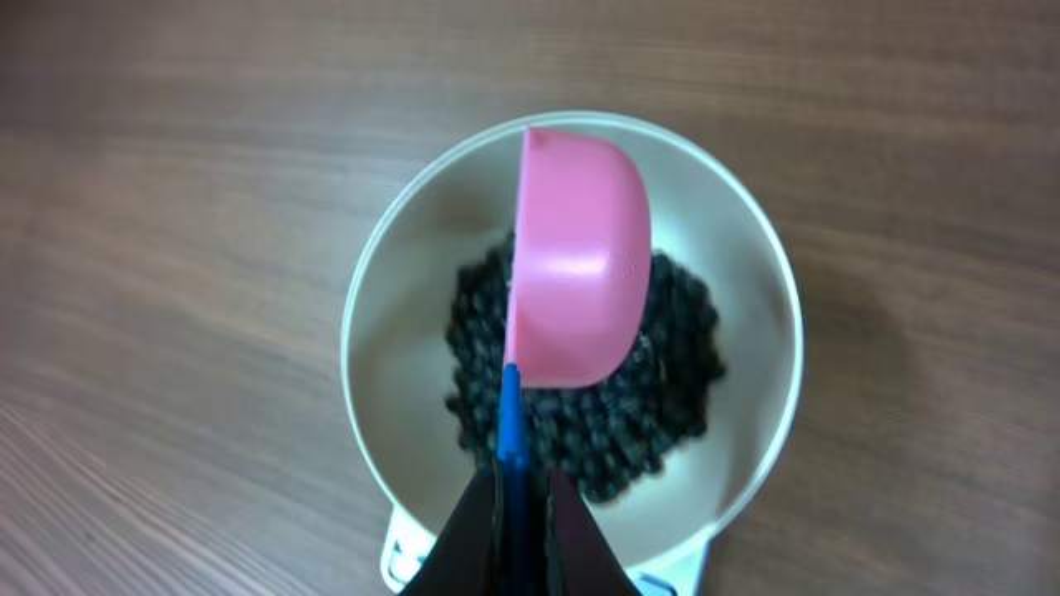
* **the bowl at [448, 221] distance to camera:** 24.2 cm
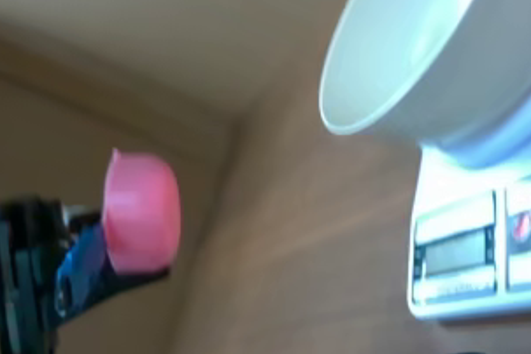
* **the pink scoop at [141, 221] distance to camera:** 31.7 cm
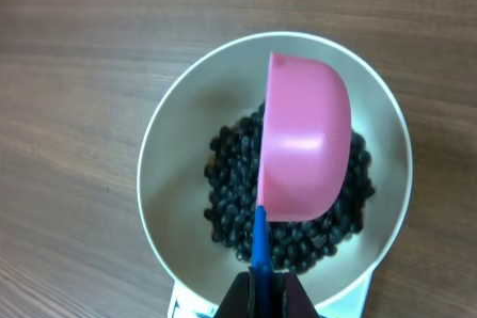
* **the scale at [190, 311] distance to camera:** 28.9 cm
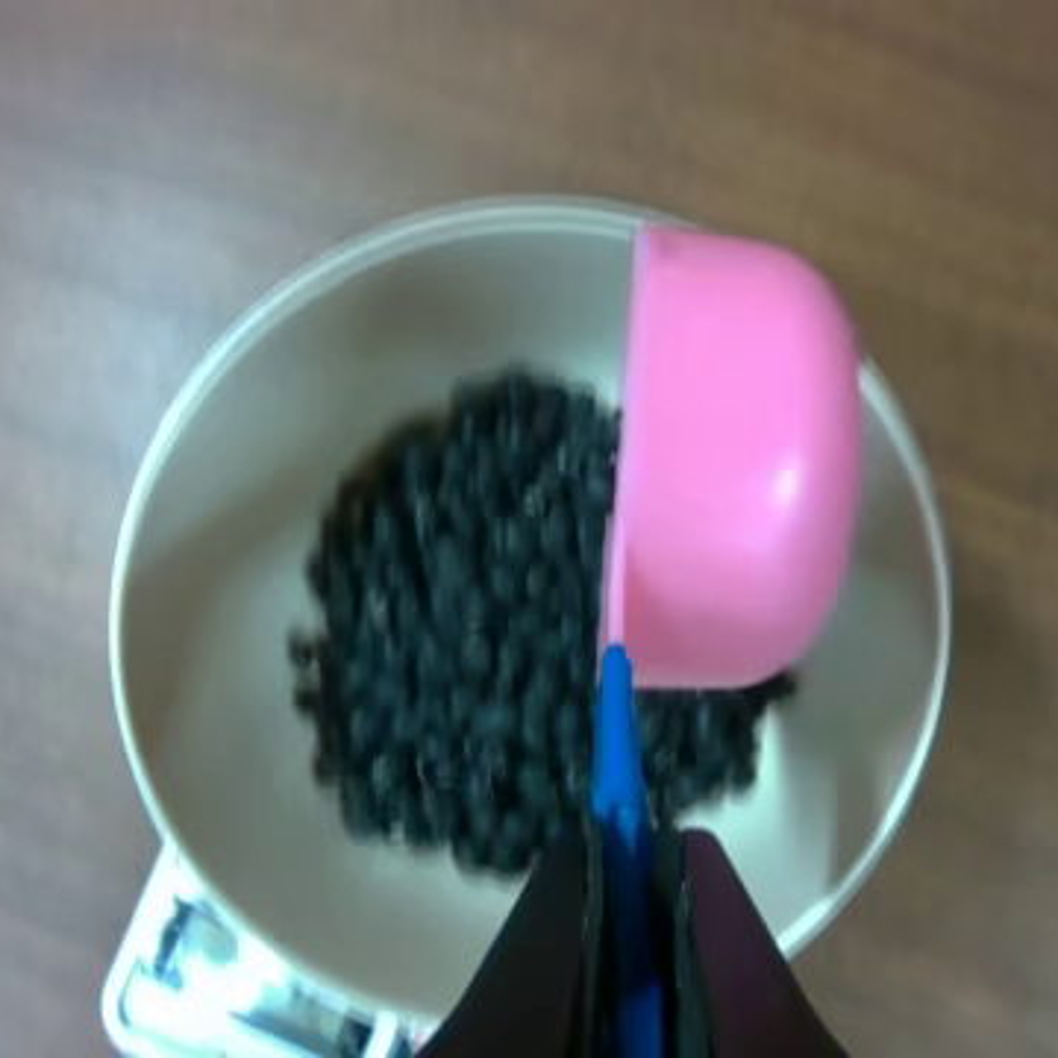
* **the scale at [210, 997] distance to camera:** 25.4 cm
